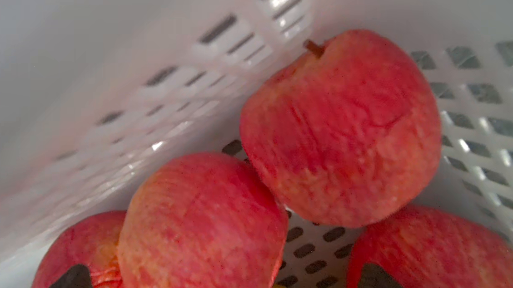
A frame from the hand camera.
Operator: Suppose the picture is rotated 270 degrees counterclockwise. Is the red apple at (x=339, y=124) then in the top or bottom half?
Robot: bottom
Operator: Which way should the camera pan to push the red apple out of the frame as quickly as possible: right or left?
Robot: left
